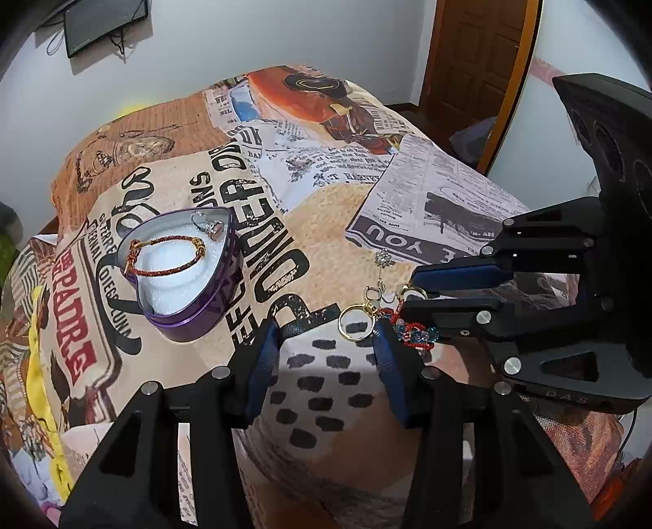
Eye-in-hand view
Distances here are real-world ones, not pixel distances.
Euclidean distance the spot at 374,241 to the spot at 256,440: 14.3 cm.
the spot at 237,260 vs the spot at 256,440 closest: The spot at 256,440.
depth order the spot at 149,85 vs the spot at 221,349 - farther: The spot at 149,85.
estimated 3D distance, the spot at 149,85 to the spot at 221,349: 129.7 cm.
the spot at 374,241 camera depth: 17.3 cm.
